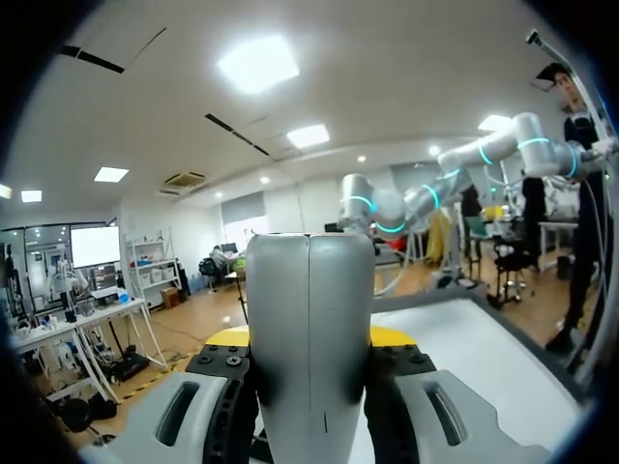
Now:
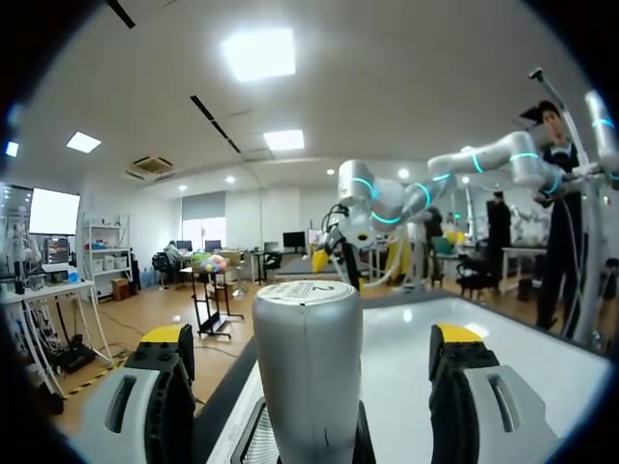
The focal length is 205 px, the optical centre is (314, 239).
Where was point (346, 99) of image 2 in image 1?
[358, 87]
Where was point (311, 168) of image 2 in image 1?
[342, 158]
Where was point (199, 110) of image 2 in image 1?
[217, 125]
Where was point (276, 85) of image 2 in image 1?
[284, 88]
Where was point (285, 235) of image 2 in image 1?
[327, 226]
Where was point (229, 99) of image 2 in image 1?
[243, 109]
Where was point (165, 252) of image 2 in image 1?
[211, 257]
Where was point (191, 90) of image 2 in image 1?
[202, 110]
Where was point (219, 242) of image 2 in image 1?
hidden
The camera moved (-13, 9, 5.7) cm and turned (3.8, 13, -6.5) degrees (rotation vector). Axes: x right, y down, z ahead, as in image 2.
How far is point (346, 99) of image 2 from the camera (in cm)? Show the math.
In image 1: (358, 87)
Lens distortion: too large to triangulate
Depth ≈ 204.0 cm
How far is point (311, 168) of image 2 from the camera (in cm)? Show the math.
In image 1: (342, 158)
Lens distortion: small
With the camera's turn undone = (342, 158) rotated by (-3.8, -13, 6.5) degrees = (303, 175)
Parallax in x = 303 - 311 = -8 px, too small to triangulate
Depth ≈ 423.0 cm
